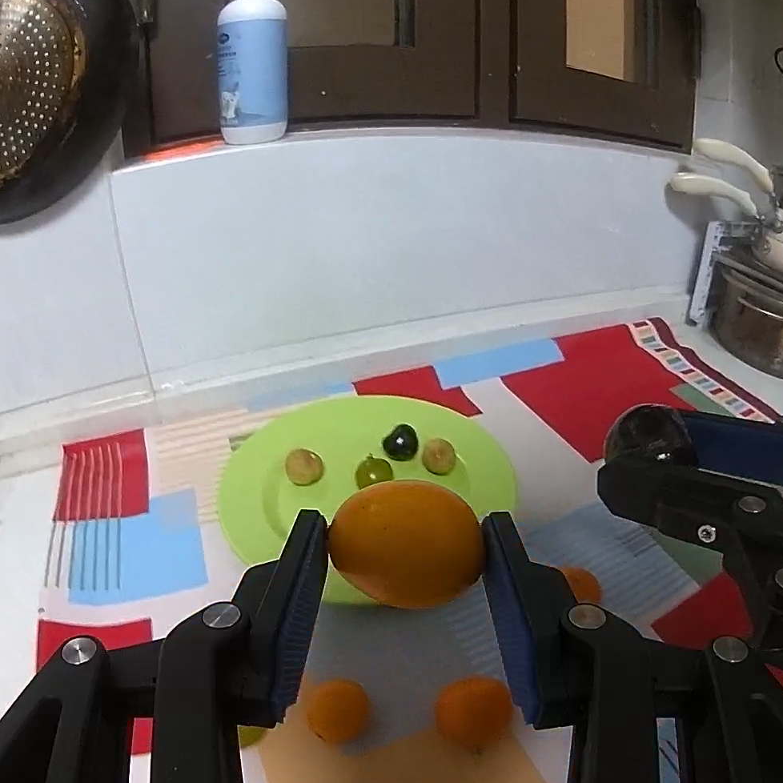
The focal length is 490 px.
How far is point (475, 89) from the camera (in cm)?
46.0
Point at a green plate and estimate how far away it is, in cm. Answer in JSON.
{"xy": [259, 504], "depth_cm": 34.3}
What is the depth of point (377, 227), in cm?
43.2
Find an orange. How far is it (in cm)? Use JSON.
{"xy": [407, 544], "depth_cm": 10.8}
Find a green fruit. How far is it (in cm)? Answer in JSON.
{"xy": [375, 468], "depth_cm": 35.8}
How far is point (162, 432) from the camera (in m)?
0.41
